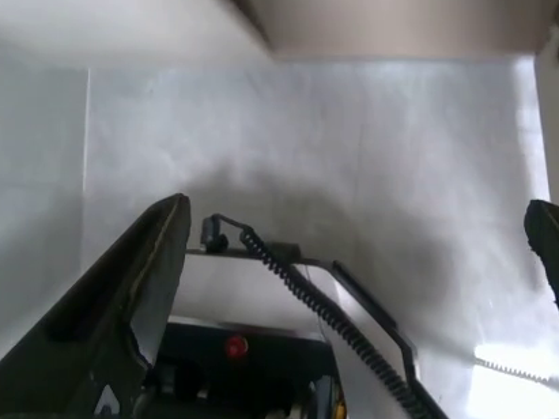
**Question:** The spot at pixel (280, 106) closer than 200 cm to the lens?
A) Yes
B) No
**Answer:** A

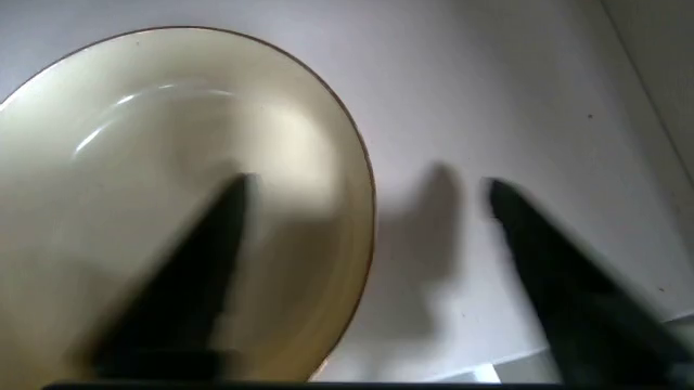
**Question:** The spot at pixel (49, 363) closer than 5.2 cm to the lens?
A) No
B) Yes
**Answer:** A

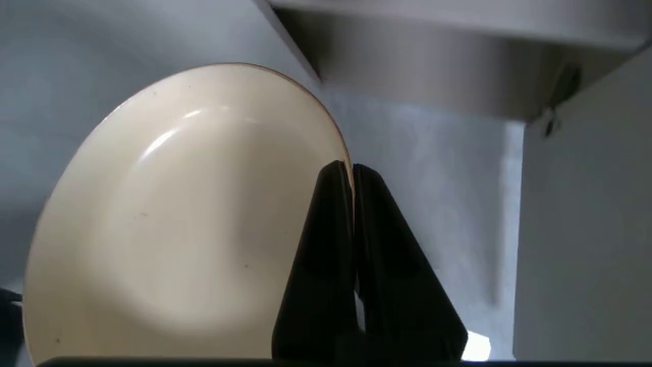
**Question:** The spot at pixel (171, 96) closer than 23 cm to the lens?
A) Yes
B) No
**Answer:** A

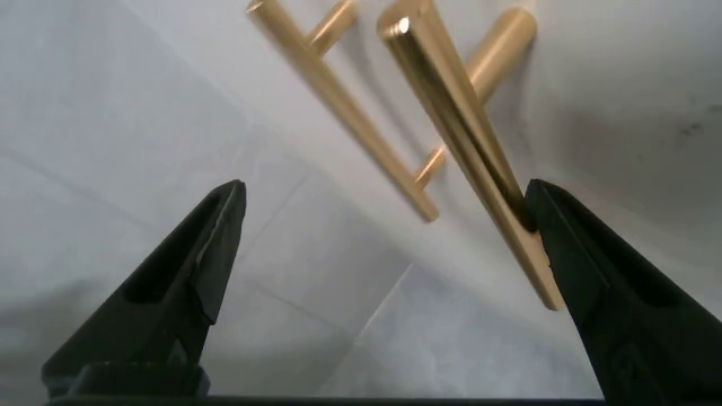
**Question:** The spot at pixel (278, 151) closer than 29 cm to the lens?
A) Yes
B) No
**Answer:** B

